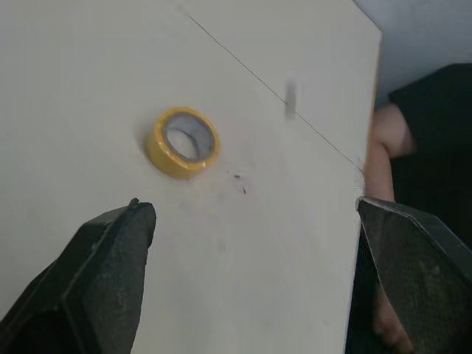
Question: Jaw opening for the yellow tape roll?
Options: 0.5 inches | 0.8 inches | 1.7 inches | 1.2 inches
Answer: 1.7 inches

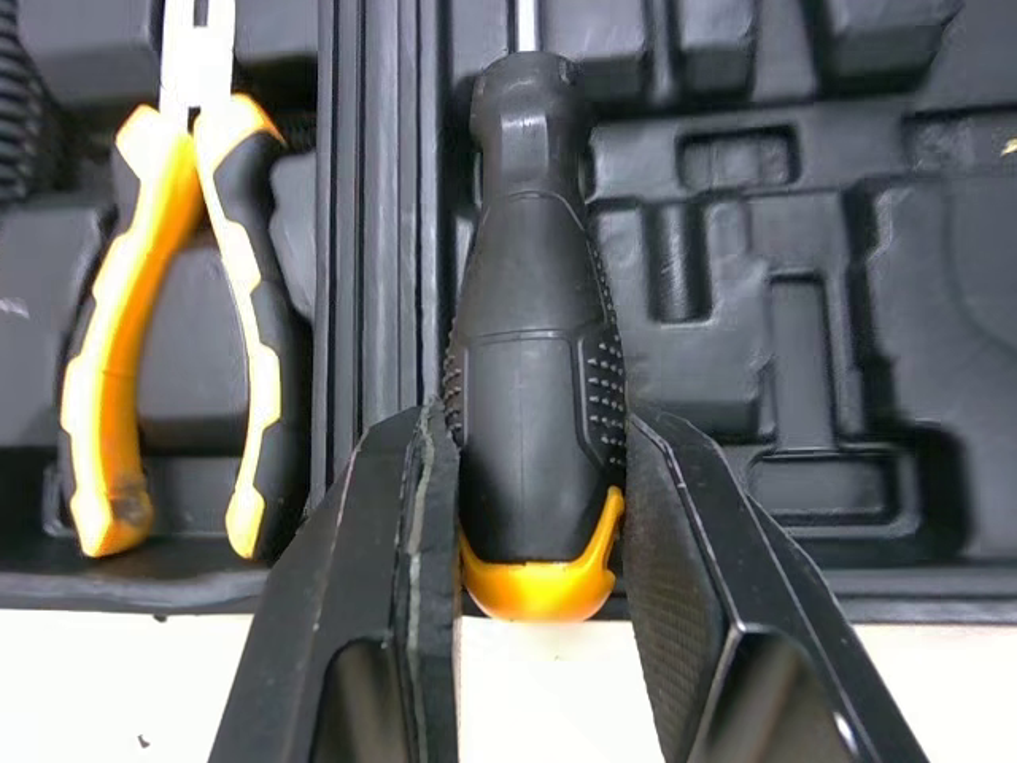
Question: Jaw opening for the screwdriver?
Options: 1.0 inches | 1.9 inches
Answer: 1.0 inches

